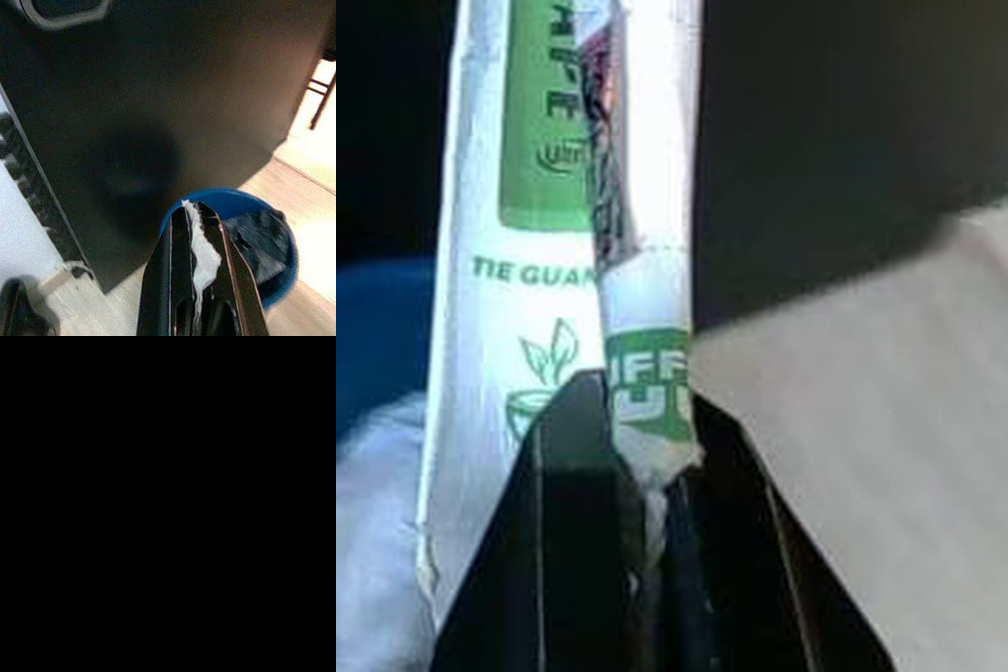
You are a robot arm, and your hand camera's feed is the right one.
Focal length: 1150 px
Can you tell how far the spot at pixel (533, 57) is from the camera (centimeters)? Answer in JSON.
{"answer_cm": 13.0}
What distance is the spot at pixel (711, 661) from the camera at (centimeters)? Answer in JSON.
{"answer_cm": 7.3}
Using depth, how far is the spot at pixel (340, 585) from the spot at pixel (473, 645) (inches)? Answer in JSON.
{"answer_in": 23.3}
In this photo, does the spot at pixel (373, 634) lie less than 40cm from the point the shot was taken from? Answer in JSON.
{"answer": false}
